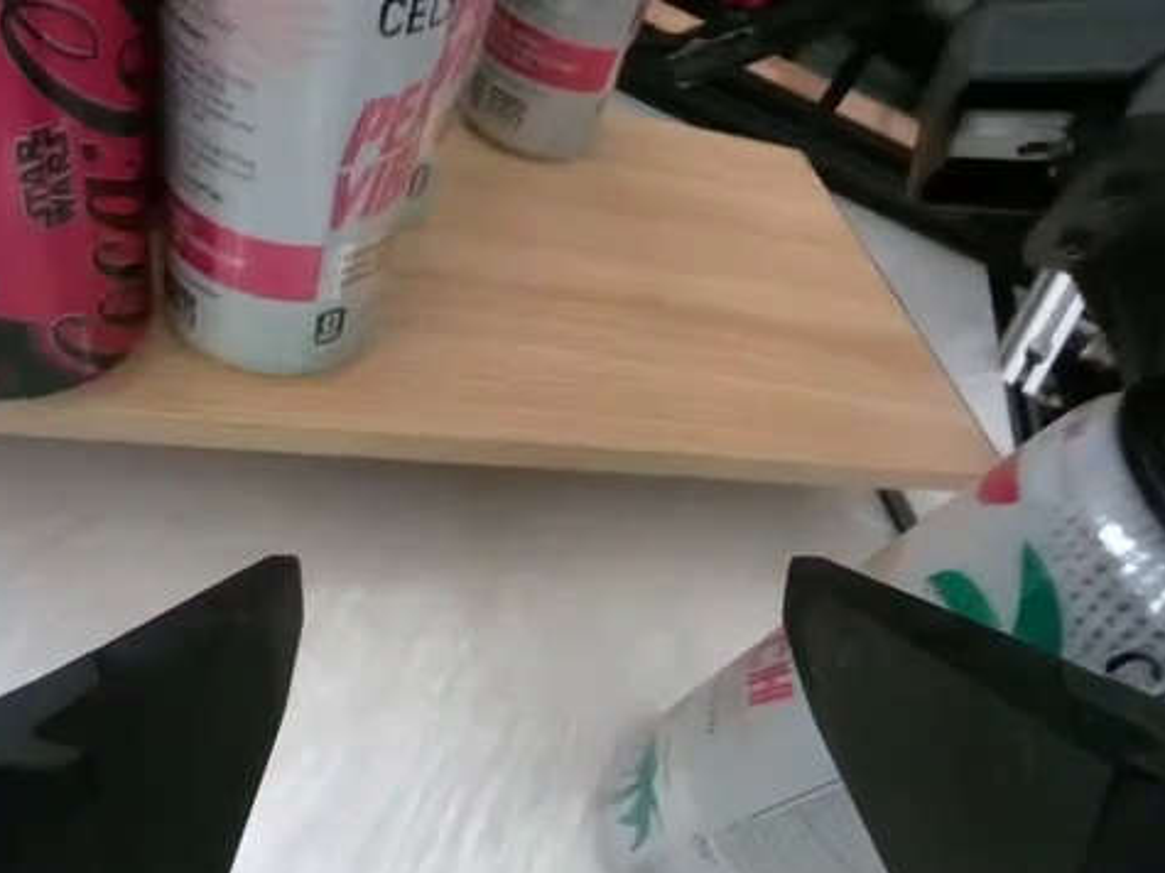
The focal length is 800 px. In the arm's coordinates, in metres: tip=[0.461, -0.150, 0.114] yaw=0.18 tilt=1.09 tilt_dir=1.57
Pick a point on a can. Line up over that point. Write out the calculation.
Can: pixel (1087, 570)
Where the gripper would land: (361, 824)
Gap right in the picture: about 0.061 m
Gap up in the picture: about -0.005 m, after correcting for the viewing angle (in raw pixels, the point is above the landing spot)
Picture right, in the arm's axes = (cos(yaw), sin(yaw)) = (cos(0.18), sin(0.18)) = (0.984, 0.179)
Picture up, in the arm's axes = (-sin(yaw), cos(yaw)) = (-0.179, 0.984)
Move = gap right * picture right + gap up * picture up = 0.061 * (0.984, 0.179) + (-0.005) * (-0.179, 0.984) = (0.061, 0.006) m
Target = tip + move = (0.461, -0.150) + (0.061, 0.006) = (0.522, -0.144) m
Distance to move = sqrt(0.061^2 + 0.006^2) = 0.061 m
Lined up to begin with (within 0.02 m)? 0.061 >= 0.02, so no
